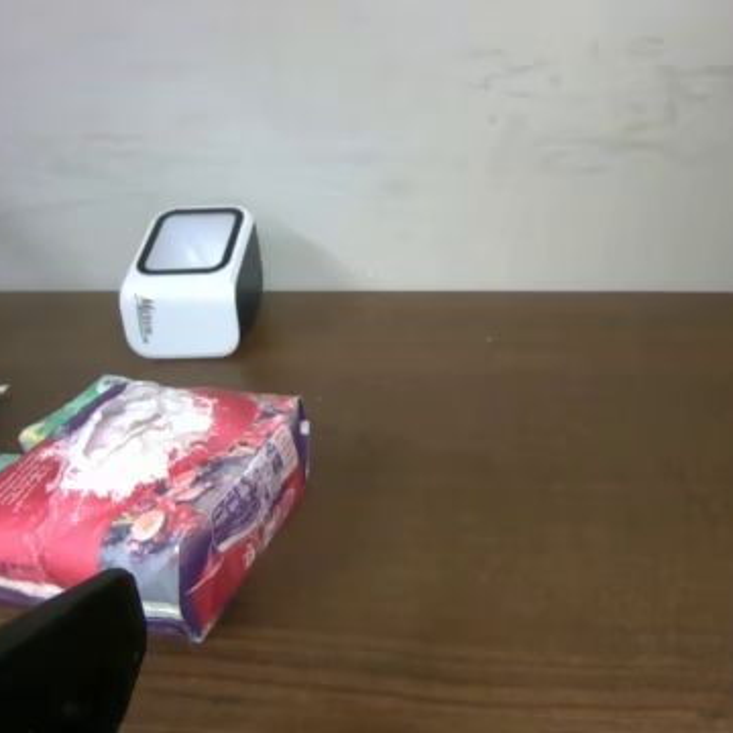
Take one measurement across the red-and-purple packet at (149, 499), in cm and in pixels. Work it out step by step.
True size ≈ 13.0 cm
Edges: (2, 471), (280, 525)
Size in pixels = √((280 - 2)² + (525 - 471)²) = 283 px
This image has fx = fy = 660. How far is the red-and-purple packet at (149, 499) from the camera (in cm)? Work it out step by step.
Distance from the camera = focal length × true size / size in pixels = 660 × 13.0 / 283 = 30.3 cm
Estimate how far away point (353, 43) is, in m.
0.54
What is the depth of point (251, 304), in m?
0.56
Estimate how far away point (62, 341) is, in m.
0.56
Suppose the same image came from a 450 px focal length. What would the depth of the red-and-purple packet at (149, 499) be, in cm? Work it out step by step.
Distance from the camera = focal length × true size / size in pixels = 450 × 13.0 / 283 = 20.7 cm
